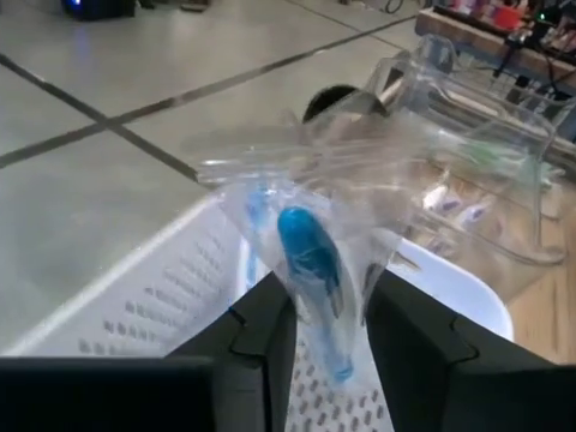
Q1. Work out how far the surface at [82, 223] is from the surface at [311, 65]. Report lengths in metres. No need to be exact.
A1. 2.5 meters.

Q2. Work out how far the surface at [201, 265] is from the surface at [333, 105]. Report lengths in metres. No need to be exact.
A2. 0.3 meters.

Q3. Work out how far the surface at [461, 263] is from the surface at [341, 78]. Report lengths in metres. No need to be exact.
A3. 3.1 meters.

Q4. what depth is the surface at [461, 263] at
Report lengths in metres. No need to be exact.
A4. 0.3 meters.

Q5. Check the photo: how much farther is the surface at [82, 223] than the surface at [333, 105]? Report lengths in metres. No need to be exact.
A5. 0.9 meters.

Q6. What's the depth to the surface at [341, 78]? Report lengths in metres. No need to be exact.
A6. 3.2 meters.

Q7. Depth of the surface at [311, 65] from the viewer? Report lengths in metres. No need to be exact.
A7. 3.3 meters.

